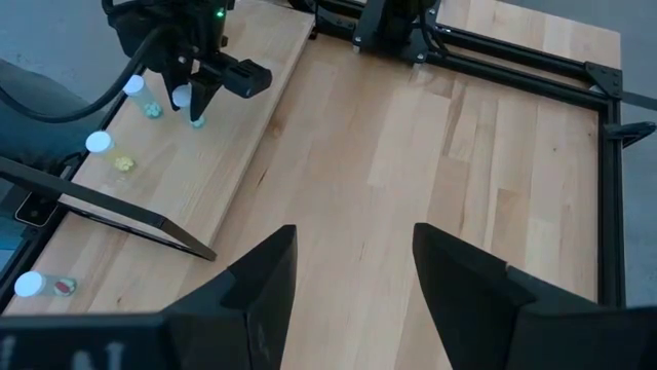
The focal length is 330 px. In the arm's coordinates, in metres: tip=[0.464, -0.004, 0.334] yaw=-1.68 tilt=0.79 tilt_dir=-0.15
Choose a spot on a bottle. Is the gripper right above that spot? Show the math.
Bottle: at (138, 91)
Spot straight below the gripper: (324, 311)
Error right in the image ~ -0.233 m
Error up in the image ~ 0.237 m
Image right, in the arm's axes = (cos(yaw), sin(yaw)) = (cos(-1.68), sin(-1.68)) = (-0.109, -0.994)
Image up, in the arm's axes = (-sin(yaw), cos(yaw)) = (0.994, -0.109)
Move = error right * image right + error up * image up = -0.233 * (-0.109, -0.994) + 0.237 * (0.994, -0.109) = (0.261, 0.206) m
Target = tip + move = (0.464, -0.004) + (0.261, 0.206) = (0.725, 0.202) m
Length of the move = sqrt(0.261**2 + 0.206**2) = 0.333 m
Lined up (within 0.02 m)? 0.333 >= 0.02, so no
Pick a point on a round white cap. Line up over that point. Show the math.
Round white cap: at (31, 283)
Spot straight below the gripper: (324, 311)
Error right in the image ~ -0.319 m
Error up in the image ~ 0.019 m
Image right, in the arm's axes = (cos(yaw), sin(yaw)) = (cos(-1.68), sin(-1.68)) = (-0.109, -0.994)
Image up, in the arm's axes = (-sin(yaw), cos(yaw)) = (0.994, -0.109)
Move = error right * image right + error up * image up = -0.319 * (-0.109, -0.994) + 0.019 * (0.994, -0.109) = (0.054, 0.315) m
Target = tip + move = (0.464, -0.004) + (0.054, 0.315) = (0.518, 0.311) m
Length of the move = sqrt(0.054**2 + 0.315**2) = 0.320 m
Lined up before the move (within 0.02 m)? 0.320 >= 0.02, so no
